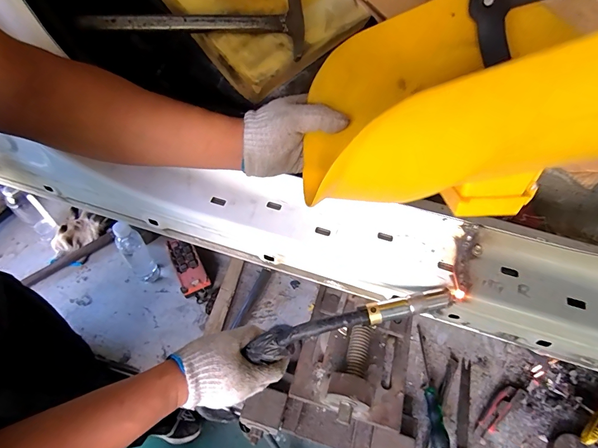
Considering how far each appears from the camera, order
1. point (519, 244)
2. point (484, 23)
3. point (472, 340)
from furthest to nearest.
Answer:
point (472, 340), point (519, 244), point (484, 23)

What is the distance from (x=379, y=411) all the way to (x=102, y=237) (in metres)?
0.815

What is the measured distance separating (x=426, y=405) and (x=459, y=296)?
1.494 ft

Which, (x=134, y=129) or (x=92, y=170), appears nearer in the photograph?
(x=134, y=129)

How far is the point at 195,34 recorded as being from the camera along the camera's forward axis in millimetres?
502

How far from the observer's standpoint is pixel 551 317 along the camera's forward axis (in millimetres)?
394

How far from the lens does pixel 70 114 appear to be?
359 mm

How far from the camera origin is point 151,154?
39.8cm

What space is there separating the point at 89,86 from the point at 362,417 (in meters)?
0.555

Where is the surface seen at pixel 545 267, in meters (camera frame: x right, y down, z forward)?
(0.294, 0.052, 0.413)

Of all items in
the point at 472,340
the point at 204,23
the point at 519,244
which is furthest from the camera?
the point at 472,340

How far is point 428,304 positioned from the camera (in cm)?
39.3

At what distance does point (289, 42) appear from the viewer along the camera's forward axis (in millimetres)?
507

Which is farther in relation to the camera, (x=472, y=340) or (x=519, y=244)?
(x=472, y=340)

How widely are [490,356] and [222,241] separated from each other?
0.700 meters

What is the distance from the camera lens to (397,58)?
16.34 inches

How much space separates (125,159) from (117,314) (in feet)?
1.875

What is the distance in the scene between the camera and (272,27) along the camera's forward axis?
490mm

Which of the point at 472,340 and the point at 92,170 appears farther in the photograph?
the point at 472,340

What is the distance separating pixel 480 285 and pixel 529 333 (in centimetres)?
9.6

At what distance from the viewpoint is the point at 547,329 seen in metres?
0.404

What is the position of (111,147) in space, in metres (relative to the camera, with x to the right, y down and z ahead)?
(-0.207, -0.085, 0.383)

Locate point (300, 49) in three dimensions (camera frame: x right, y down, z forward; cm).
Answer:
(0.2, -25.6, 50.9)
